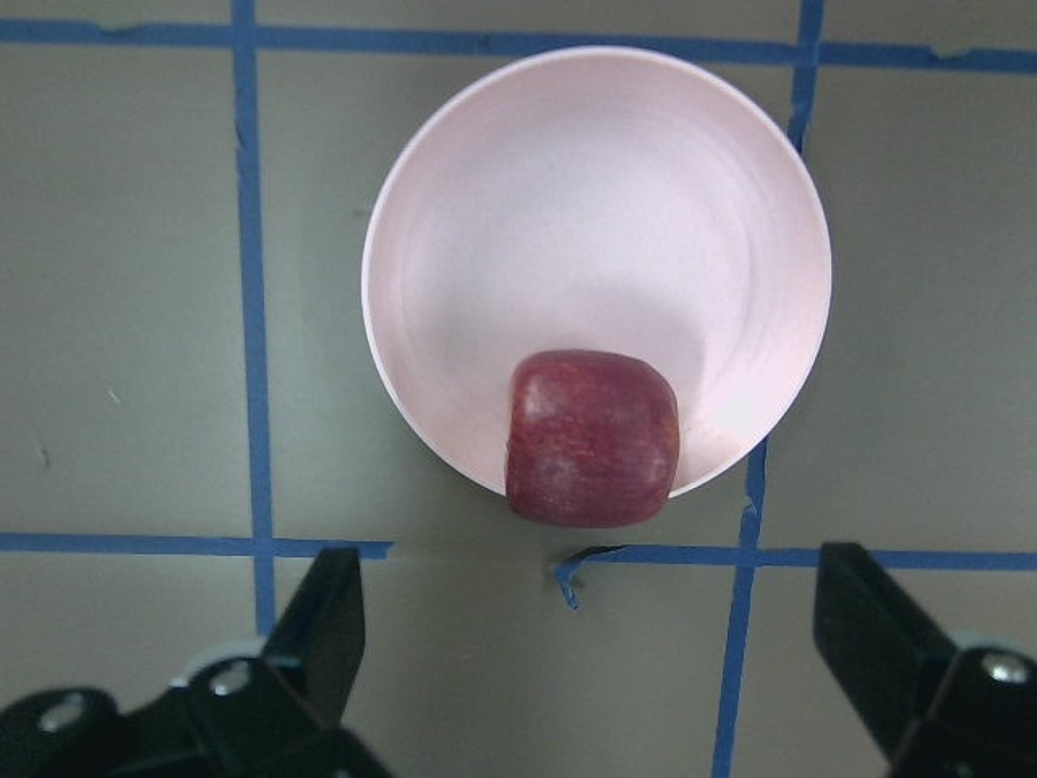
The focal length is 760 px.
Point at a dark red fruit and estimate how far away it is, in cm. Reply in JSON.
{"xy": [595, 428], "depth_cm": 28.0}
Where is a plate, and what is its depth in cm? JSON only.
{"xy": [600, 198], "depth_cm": 33.1}
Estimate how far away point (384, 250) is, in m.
0.32
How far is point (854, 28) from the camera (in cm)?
32.1
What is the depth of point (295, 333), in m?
0.35
